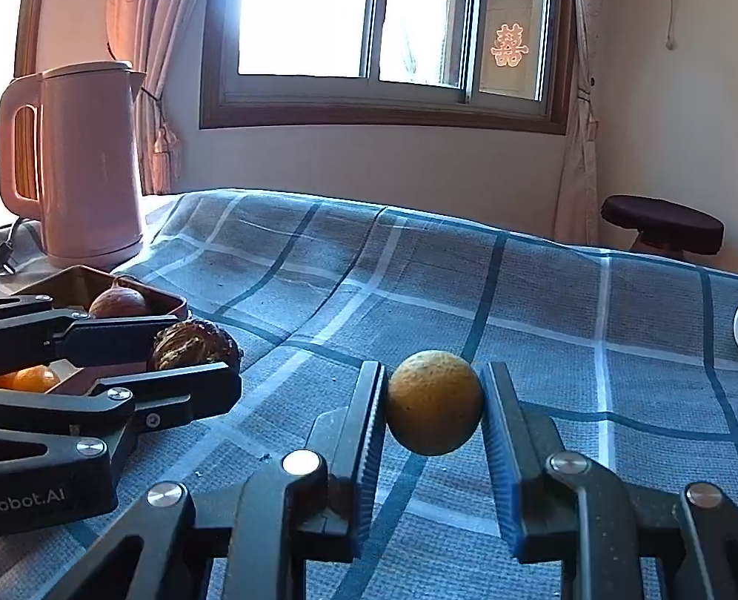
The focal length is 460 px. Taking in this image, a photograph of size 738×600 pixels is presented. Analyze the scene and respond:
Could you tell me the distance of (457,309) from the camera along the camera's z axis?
388 mm

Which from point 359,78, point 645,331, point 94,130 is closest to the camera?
point 645,331

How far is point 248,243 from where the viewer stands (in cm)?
48.1

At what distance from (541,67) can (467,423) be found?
2377 mm

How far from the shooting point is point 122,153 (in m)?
0.451

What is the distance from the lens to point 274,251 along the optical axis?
0.469 m

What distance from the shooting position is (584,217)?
2.205 metres

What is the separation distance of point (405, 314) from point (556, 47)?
7.223ft

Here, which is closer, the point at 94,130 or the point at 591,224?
the point at 94,130

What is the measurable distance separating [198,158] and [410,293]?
101.1 centimetres

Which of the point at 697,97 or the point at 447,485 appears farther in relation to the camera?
the point at 697,97

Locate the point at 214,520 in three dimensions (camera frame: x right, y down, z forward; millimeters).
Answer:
(-29, 40, 73)

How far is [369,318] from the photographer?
0.374m

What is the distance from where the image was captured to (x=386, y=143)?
1545mm

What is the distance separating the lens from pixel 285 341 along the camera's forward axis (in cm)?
34.7

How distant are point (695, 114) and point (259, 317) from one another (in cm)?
241.3

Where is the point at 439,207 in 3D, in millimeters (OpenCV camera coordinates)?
(283, -376, 1811)

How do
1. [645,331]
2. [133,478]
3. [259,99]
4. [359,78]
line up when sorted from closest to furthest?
1. [133,478]
2. [645,331]
3. [259,99]
4. [359,78]

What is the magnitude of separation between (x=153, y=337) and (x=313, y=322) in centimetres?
20.0

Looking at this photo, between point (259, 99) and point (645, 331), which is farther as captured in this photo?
point (259, 99)

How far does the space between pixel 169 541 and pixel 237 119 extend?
1319 millimetres

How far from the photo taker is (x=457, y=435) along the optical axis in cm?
10.6

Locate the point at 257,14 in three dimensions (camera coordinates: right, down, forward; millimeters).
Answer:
(-374, -860, 1176)
